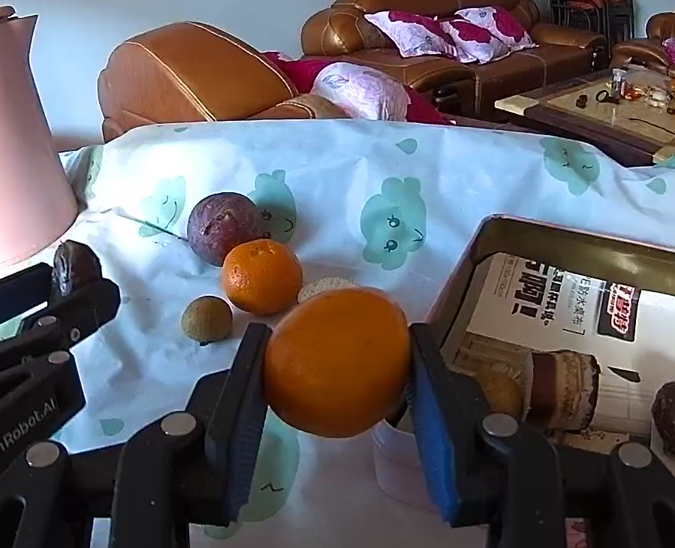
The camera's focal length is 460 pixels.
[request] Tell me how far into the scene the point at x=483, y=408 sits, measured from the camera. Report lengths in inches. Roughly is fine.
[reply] ~3 in
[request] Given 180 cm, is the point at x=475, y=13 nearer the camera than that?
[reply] no
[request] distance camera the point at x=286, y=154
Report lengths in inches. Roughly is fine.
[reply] ~13 in
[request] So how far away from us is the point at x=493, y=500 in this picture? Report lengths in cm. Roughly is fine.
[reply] ~7 cm
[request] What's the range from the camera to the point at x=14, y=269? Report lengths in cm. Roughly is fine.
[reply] ~33 cm
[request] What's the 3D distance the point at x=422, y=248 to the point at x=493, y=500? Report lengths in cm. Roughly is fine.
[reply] ~23 cm
